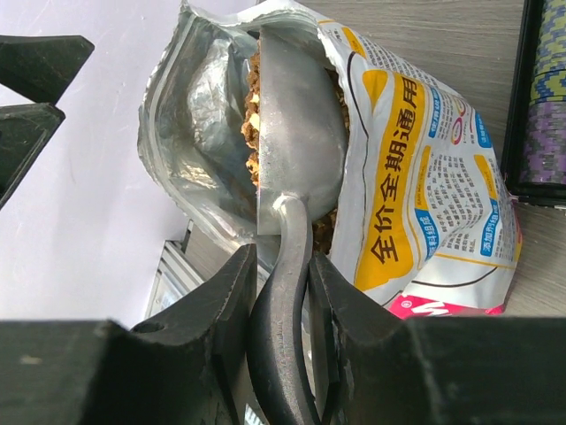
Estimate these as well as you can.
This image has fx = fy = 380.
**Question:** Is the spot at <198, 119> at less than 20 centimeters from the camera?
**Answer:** no

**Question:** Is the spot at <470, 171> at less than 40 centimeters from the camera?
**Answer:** yes

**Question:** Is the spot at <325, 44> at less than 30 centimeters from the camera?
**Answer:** yes

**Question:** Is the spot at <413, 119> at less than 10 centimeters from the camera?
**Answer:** no

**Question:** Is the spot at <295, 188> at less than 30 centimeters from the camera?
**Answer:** yes

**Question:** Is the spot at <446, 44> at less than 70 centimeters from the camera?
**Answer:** yes

